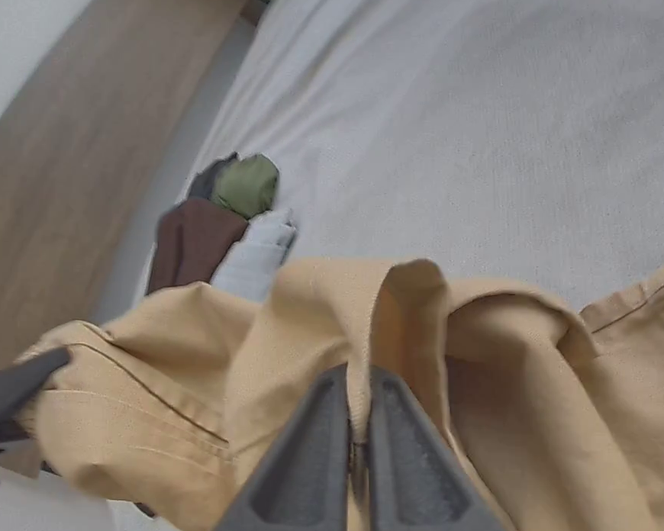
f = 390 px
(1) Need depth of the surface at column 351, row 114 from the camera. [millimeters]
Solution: Looks like 385 mm.
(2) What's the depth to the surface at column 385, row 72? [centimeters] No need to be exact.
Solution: Depth: 36 cm.
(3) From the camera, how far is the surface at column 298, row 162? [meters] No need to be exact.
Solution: Approximately 0.45 m.
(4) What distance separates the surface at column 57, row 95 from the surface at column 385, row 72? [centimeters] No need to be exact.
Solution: Somewhere around 87 cm.
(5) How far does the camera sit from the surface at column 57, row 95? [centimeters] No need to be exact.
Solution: Close to 79 cm.
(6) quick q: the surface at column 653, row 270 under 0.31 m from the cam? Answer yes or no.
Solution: Yes.
